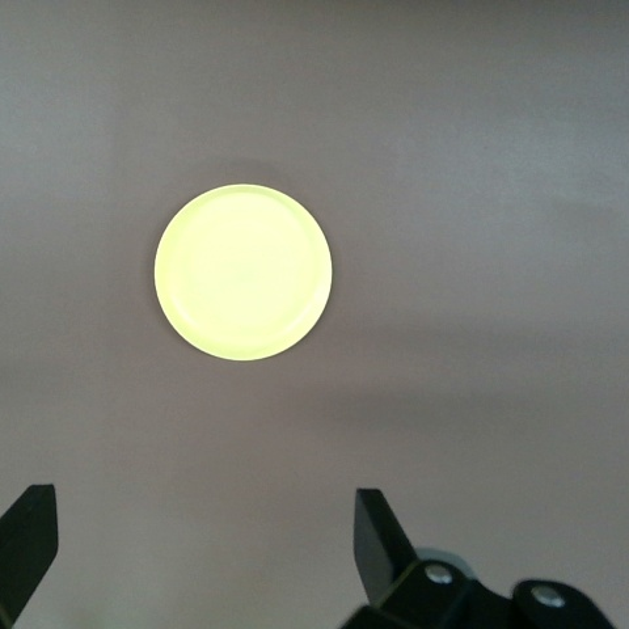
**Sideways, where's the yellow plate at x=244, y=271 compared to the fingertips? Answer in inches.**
0.6 inches to the right.

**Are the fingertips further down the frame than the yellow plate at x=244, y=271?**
Yes.

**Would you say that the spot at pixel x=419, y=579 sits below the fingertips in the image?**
Yes.

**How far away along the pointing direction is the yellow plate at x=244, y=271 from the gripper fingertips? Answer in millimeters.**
389 millimeters.

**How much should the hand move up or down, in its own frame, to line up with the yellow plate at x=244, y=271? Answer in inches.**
2.5 inches up.

